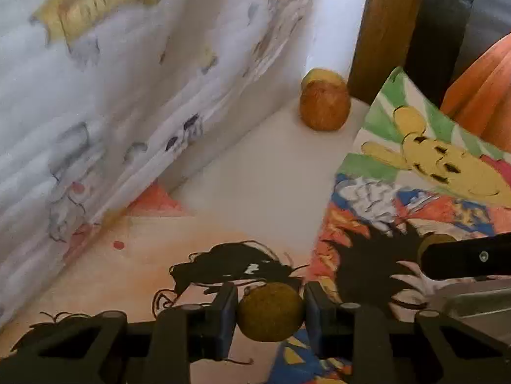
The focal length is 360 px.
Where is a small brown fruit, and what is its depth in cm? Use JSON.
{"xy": [271, 313], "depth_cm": 13.0}
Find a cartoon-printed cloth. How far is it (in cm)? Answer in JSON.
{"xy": [70, 21], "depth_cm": 10.6}
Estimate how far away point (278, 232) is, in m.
0.27
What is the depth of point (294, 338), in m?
0.20
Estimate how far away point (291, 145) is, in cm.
39.3
